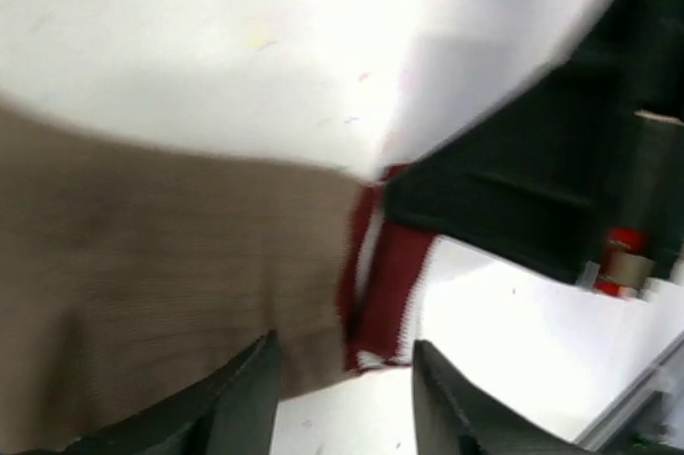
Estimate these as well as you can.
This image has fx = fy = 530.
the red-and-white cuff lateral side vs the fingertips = right
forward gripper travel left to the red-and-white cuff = 4.6 cm
